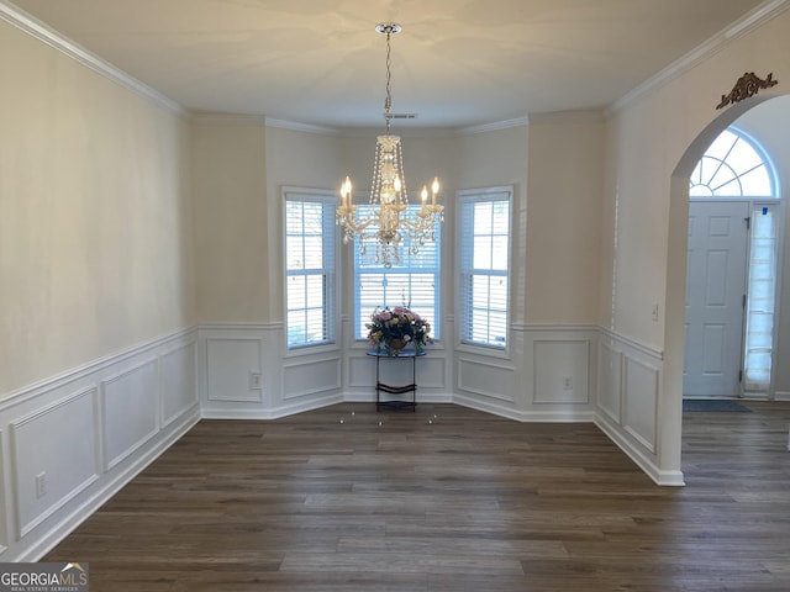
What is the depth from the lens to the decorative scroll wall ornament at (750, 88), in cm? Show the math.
Edge pixels: (716, 109), (776, 80)
True size parallel to the image plane ≈ 34.8 cm
Apparent size = √((776 − 716)² + (109 − 80)²) = 67 px
Focal length ≈ 570 px
Depth = focal length × true size ÷ apparent size = 570 × 34.8 ÷ 67 = 296.1 cm
